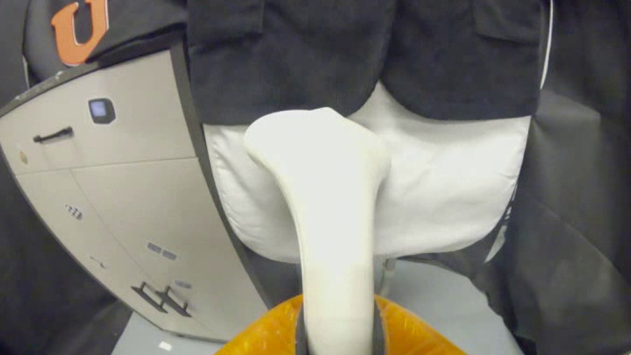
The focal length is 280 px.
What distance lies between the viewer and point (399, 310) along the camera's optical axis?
11.6cm

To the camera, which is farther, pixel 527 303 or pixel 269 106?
pixel 527 303

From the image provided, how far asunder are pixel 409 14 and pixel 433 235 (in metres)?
0.268

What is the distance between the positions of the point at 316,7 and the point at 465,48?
0.459 ft

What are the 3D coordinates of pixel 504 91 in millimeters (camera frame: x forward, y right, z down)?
(222, 184, -101)

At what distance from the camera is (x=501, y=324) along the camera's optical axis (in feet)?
2.704

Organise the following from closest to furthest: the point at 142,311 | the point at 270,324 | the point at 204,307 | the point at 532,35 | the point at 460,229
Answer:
the point at 270,324 → the point at 532,35 → the point at 460,229 → the point at 204,307 → the point at 142,311

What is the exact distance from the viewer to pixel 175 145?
303 millimetres

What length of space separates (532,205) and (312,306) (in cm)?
95.7

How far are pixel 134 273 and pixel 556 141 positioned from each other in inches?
47.73

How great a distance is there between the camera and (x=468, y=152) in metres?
0.256

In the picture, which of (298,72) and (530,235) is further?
(530,235)

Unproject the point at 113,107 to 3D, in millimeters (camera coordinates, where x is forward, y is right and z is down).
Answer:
(266, -248, -98)

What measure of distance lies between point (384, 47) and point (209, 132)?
18.5 cm

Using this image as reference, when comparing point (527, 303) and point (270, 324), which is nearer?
point (270, 324)

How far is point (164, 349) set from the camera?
86.1 centimetres

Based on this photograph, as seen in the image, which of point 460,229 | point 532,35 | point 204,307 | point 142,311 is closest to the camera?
point 532,35

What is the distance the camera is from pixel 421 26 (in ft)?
0.673

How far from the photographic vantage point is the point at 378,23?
0.203 metres

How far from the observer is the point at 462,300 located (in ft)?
3.206

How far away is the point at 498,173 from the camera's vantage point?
260 mm

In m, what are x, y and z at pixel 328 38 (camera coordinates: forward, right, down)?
(0.212, 0.008, -0.135)

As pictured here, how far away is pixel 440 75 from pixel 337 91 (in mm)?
96
